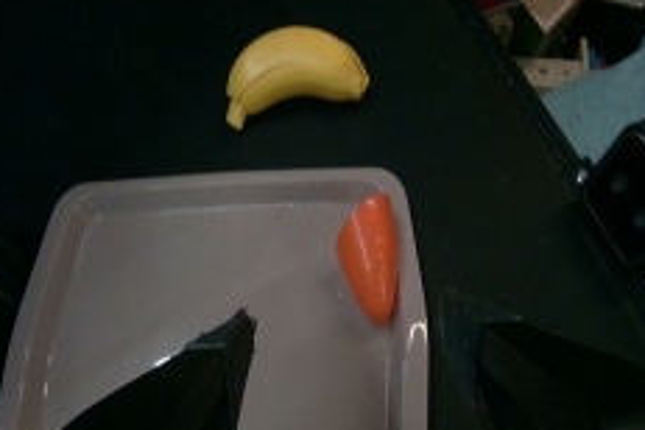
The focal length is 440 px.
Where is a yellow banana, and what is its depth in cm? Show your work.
Pixel: (294, 73)
Opposite edges: (226, 87), (356, 53)
Size in pixels = sqrt((356 - 226)^2 + (87 - 53)^2) = 134 px
Physical size ≈ 9.0 cm
Distance = focal length * physical size / size in pixels = 440 * 9.0 / 134 = 29.6 cm
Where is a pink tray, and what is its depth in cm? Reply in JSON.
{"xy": [149, 311], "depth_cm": 26.2}
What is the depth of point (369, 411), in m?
0.233
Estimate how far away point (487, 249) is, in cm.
26.6
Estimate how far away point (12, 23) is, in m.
0.363
